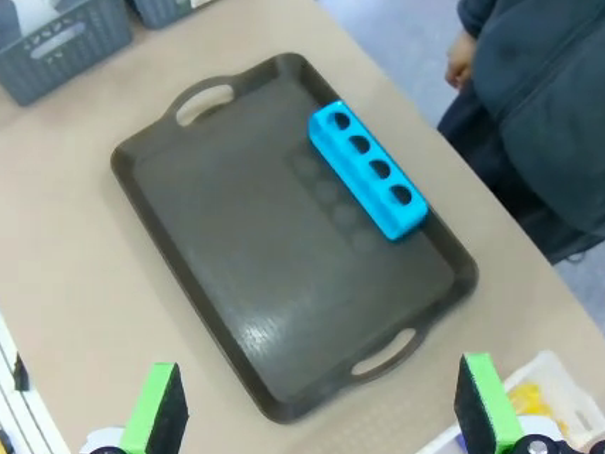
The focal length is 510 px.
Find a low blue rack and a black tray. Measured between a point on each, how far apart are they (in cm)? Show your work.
Low blue rack: pixel (345, 143), depth ≈ 57.2 cm
Black tray: pixel (286, 268), depth ≈ 57.9 cm
Offset in the image plane ≈ 15.5 cm
Depth offset = 57.9 - 57.2 = 0.7 cm
Straight-line distance = √(offset in the image plane² + depth offset²) = √(15.5² + 0.7²) = 15.5 cm
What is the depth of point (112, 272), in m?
0.577
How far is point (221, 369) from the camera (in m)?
0.543
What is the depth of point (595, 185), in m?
0.551
